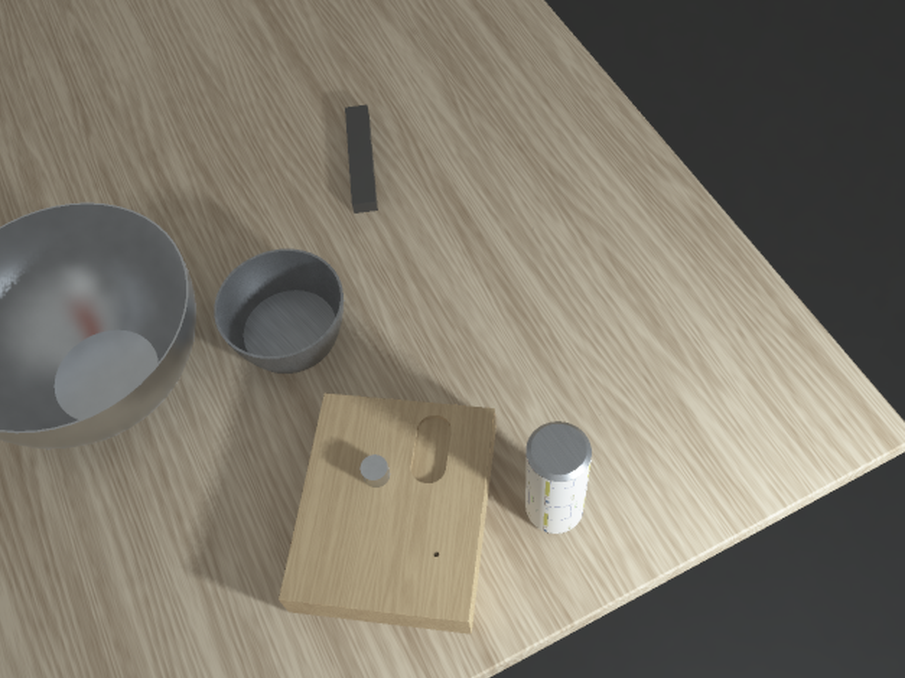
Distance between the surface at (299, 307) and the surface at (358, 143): 0.224 m
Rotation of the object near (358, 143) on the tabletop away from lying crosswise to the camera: 84 deg
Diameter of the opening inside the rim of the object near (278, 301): 0.125 m
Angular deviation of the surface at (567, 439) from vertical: 90 deg
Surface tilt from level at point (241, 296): 74 deg
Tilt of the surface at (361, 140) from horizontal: 1 deg
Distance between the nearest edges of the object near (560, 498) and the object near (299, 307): 0.240 m
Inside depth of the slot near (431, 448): 0.006 m
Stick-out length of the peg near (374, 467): 0.018 m
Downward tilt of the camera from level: 59 deg
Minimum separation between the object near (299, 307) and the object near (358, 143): 0.105 m
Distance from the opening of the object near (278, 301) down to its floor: 0.053 m
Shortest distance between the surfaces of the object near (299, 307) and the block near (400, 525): 0.043 m
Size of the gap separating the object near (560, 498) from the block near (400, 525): 0.036 m
